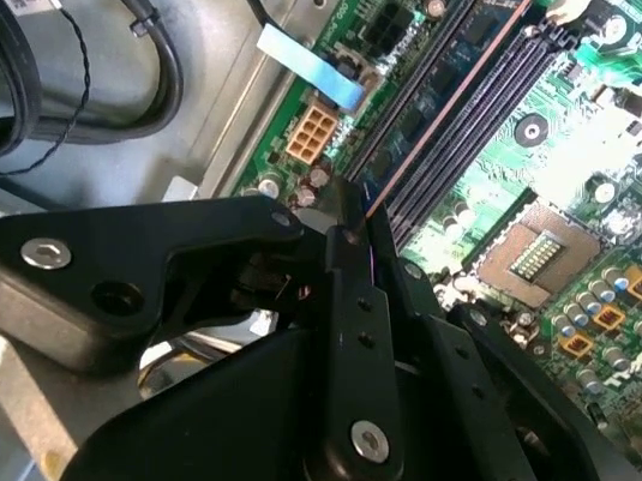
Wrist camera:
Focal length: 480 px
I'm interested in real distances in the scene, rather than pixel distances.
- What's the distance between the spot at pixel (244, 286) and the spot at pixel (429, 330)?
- Approximately 4.2 cm.
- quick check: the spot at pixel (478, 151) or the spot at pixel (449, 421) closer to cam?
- The spot at pixel (449, 421).
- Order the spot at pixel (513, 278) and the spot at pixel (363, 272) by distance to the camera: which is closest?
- The spot at pixel (363, 272).
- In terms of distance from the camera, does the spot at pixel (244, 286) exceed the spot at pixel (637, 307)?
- Nope.
